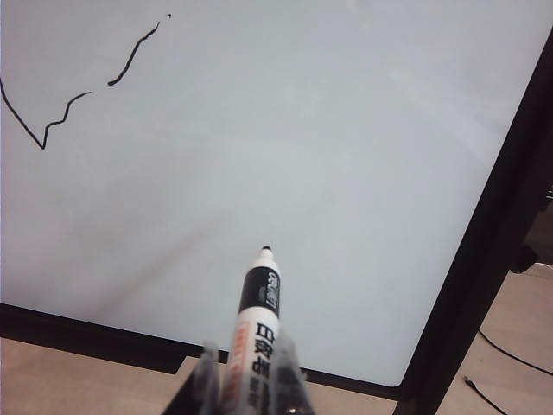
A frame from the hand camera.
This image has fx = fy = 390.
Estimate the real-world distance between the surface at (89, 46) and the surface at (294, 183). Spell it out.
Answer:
seventeen centimetres
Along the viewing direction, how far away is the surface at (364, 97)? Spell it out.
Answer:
twenty-seven centimetres
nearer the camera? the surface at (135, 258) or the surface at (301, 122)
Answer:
the surface at (301, 122)
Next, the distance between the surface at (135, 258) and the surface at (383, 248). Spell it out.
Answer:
twenty-one centimetres
